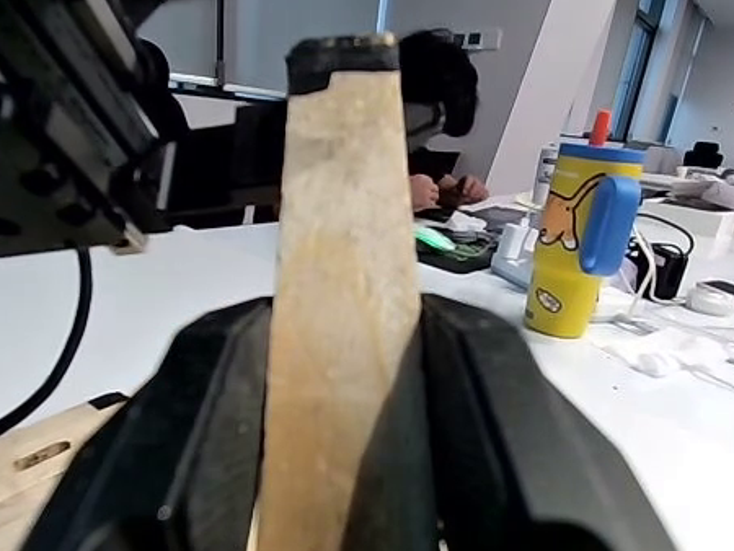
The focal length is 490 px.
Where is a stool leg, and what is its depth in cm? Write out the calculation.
Position in the image: (340, 289)
Endpoints: (273, 302), (420, 302)
Size in pixels = 420 - 273 = 147 px
Real size ≈ 2.6 cm
Depth = focal length · real size / size in pixels = 490 · 2.6 / 147 = 8.7 cm
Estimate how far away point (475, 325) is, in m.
0.07
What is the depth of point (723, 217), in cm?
130.4
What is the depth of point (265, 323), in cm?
8.2
